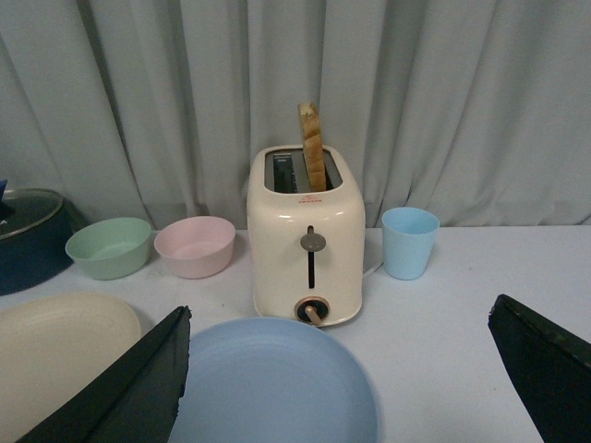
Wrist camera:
Question: Shift needed to aim at the cream plate located at x=62, y=339, excluding any forward motion?
Answer: left 28 cm, down 26 cm

Question: Which direction and how far sideways to align the fingertips with the light blue plate located at x=270, y=380?
Answer: left 3 cm

Question: What is the lateral distance, with direction, from the gripper tips to the light blue cup?
Answer: right 14 cm

Question: Depth of the toaster from the viewer?
Answer: approximately 35 cm

Question: Robot, how far up or down in your own frame do you need to shift to line up with the light blue plate located at x=270, y=380?
Answer: down 25 cm

Question: if the hand moves 50 cm straight ahead, does it still fall short of the cream plate located at x=62, y=339
Answer: nope

